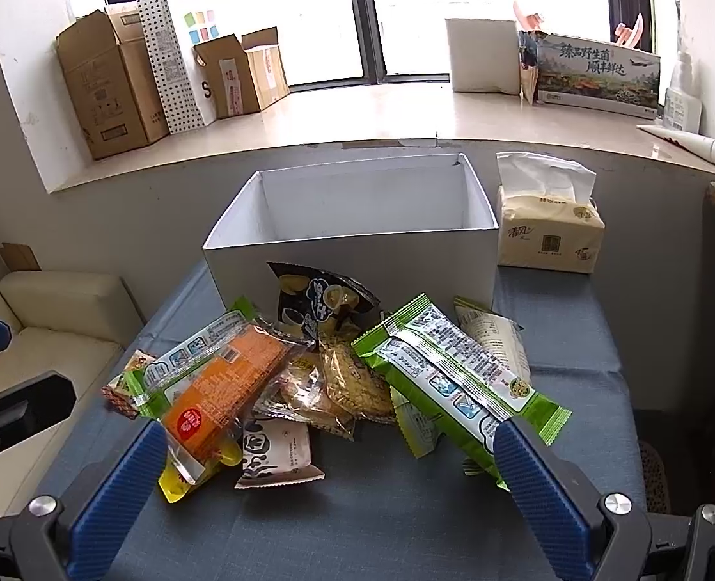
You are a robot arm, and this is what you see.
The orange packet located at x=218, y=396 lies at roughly 12 inches from the camera.
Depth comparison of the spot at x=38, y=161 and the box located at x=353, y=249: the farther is the spot at x=38, y=161.
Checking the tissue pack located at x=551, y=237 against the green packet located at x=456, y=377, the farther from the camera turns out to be the tissue pack.
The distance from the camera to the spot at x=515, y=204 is 18 inches.
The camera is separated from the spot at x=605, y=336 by 15 inches.
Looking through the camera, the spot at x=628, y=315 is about 25 inches away.
